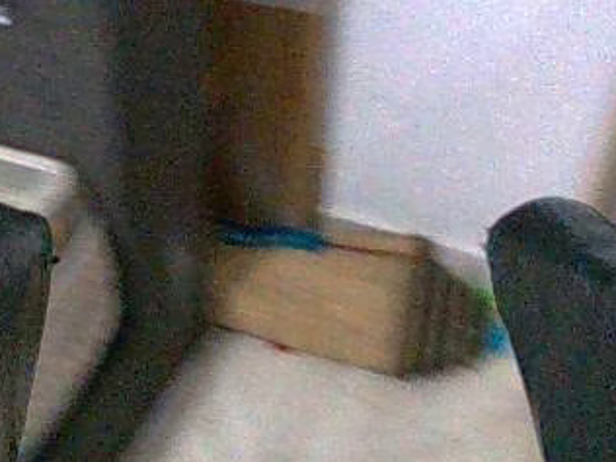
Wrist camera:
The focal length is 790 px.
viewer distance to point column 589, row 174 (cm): 104.0
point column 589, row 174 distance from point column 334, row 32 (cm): 36.8
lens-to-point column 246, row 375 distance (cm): 102.8
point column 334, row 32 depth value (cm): 102.4
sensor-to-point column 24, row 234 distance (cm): 8.8
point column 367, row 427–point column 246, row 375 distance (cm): 16.4
